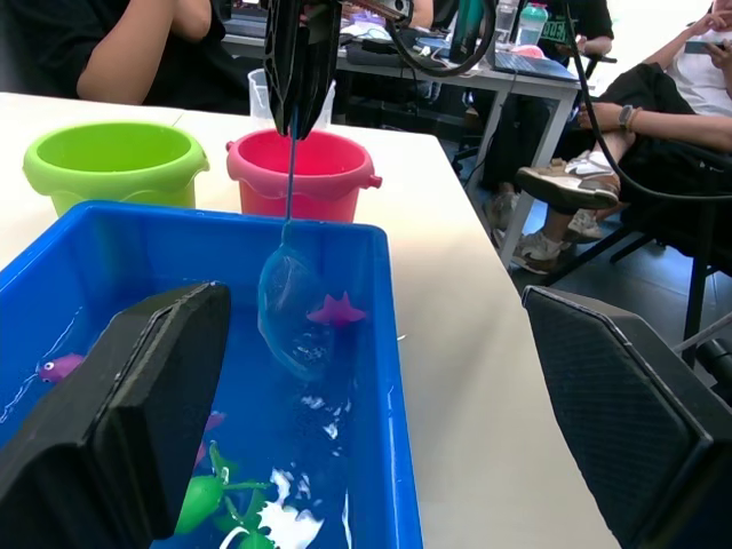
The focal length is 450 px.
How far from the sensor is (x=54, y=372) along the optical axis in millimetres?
227

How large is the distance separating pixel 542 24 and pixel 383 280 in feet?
4.691

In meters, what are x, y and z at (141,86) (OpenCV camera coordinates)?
(-0.407, -0.349, 0.828)

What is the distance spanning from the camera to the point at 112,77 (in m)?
0.787

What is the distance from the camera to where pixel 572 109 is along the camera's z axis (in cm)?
129.0

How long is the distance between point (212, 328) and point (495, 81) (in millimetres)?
1214

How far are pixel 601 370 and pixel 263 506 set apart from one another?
0.570 ft

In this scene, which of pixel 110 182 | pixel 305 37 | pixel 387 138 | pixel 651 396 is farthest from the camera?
pixel 387 138

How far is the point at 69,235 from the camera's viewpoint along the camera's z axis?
25.4 centimetres

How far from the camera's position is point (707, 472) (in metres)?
0.057

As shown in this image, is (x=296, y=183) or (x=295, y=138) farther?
(x=296, y=183)

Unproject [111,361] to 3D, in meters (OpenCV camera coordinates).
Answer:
(-0.035, 0.012, 0.062)

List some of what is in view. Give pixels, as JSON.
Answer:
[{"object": "clear cup", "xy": [261, 96]}]

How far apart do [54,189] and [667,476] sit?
33.6cm

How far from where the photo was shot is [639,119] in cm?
110.8

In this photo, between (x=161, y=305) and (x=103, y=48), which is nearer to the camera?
(x=161, y=305)

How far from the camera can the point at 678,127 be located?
41.87 inches

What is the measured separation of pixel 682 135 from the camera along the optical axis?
106.5 centimetres
